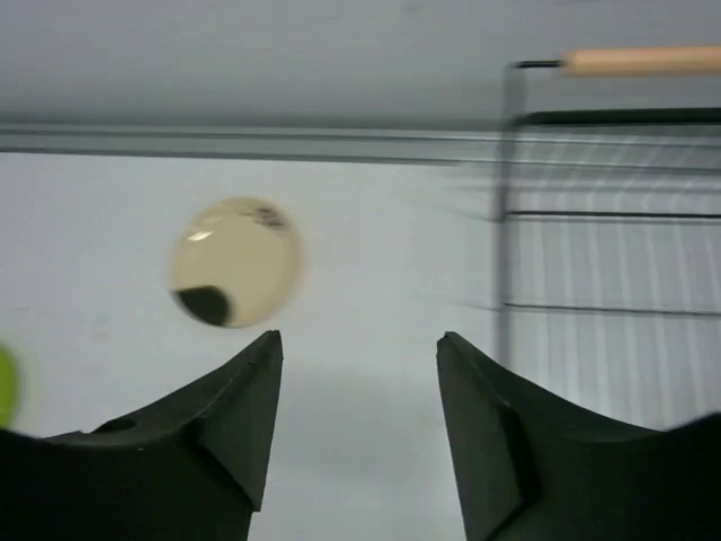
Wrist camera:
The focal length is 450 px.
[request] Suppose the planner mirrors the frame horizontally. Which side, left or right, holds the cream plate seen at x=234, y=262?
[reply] right
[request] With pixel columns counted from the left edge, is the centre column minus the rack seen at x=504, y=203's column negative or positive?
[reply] negative
